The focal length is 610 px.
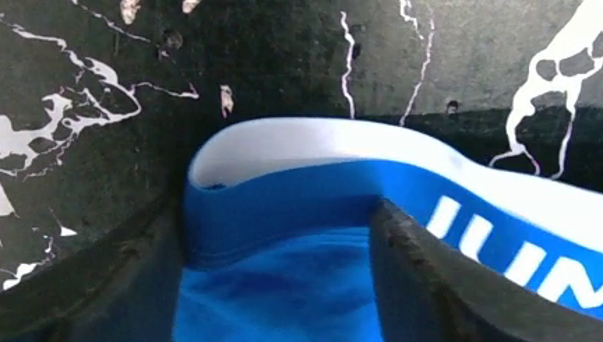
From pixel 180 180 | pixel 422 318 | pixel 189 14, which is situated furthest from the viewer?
pixel 180 180

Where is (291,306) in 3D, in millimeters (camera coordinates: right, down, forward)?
(-3, 32, 147)

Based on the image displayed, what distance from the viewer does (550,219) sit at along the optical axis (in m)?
0.144

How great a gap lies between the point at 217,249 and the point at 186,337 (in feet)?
0.088

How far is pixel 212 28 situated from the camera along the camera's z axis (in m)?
0.121

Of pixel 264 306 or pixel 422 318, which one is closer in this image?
pixel 422 318

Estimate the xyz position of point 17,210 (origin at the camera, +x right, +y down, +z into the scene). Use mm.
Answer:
(-70, 10, 147)

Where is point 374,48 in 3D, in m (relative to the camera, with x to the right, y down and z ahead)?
(0.015, -0.026, 0.126)

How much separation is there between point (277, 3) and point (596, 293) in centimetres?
10.4

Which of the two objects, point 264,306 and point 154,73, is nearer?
point 154,73

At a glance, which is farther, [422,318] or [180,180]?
[180,180]

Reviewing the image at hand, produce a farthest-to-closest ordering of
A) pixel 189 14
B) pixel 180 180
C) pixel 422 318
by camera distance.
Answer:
pixel 180 180
pixel 189 14
pixel 422 318

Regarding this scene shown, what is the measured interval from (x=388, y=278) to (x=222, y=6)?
62mm

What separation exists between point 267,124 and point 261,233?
2.5cm

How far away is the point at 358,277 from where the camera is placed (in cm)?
14.6

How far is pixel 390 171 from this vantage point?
13.6 cm

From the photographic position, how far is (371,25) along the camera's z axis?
123 millimetres

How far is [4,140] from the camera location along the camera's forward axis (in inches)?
5.26

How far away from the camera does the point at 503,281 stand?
0.093 meters

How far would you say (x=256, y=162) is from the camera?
0.135m

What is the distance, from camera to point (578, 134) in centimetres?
14.5

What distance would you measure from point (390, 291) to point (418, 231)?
0.040 feet

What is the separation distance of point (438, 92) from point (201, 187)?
57 millimetres
